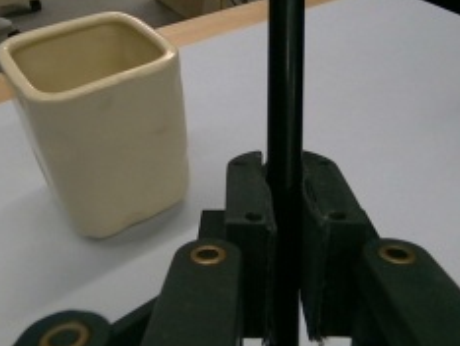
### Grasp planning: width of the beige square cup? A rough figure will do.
8 centimetres.

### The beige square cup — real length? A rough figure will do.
13 centimetres.

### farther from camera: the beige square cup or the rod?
The beige square cup.

